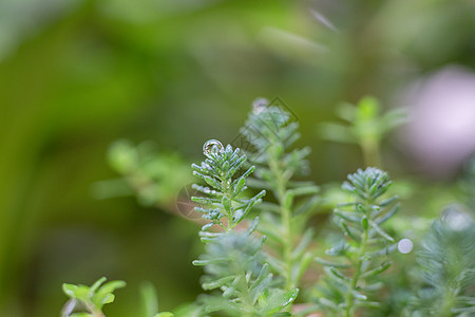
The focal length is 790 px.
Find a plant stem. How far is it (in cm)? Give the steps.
Position in the image: (284, 220)
Endpoints: (272, 153), (292, 288)
Apparent size = √((292 − 272)² + (288 − 153)²) = 136 px
Physical size ≈ 4.0 cm
Distance from the camera = focal length × physical size ÷ apparent size = 790 × 4.0 ÷ 136 = 23.2 cm
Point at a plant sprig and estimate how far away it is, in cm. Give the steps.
Position in the image: (284, 188)
Endpoints: (263, 99), (297, 285)
Apparent size = √((297 − 263)² + (285 − 99)²) = 189 px
Physical size ≈ 5.5 cm
Distance from the camera = focal length × physical size ÷ apparent size = 790 × 5.5 ÷ 189 = 23.0 cm
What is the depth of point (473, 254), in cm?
19.7
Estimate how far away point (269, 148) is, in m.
0.228
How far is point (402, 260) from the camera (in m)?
0.261
